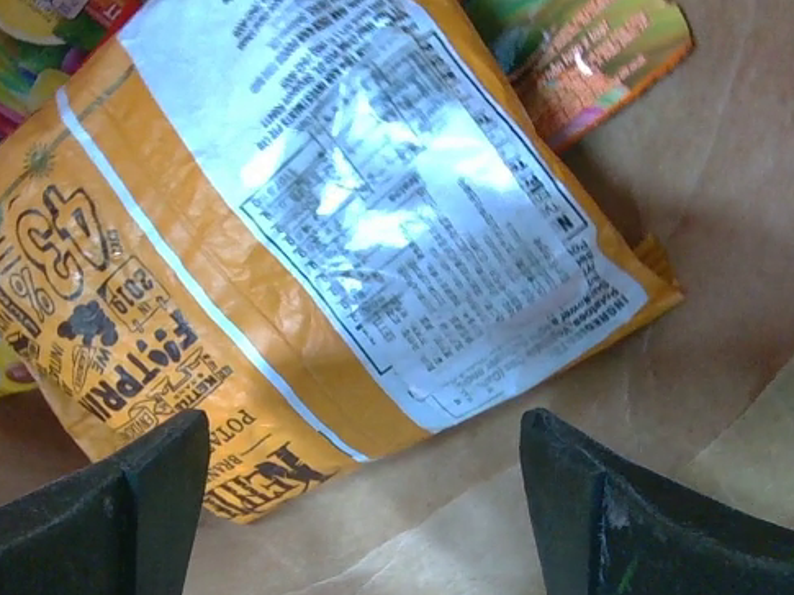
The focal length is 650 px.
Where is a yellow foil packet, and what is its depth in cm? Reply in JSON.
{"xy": [290, 217], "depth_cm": 15.0}
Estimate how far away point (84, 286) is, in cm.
17.1
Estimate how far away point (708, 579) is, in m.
0.068
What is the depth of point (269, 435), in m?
0.176
